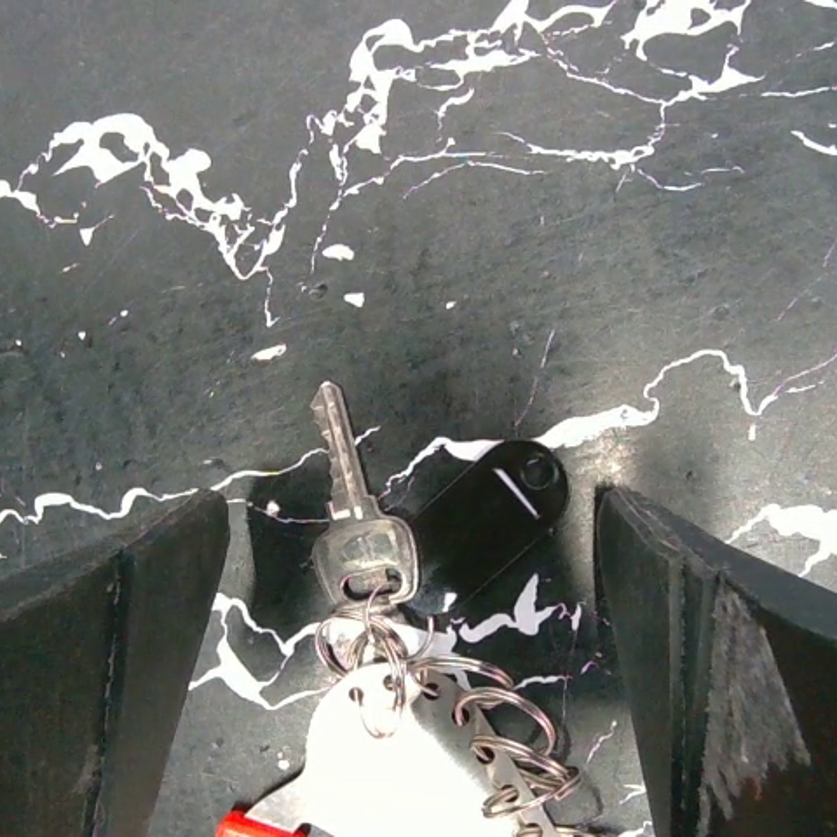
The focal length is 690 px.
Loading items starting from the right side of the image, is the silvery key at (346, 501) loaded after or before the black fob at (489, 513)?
After
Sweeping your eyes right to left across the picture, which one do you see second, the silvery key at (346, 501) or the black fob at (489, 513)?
The silvery key
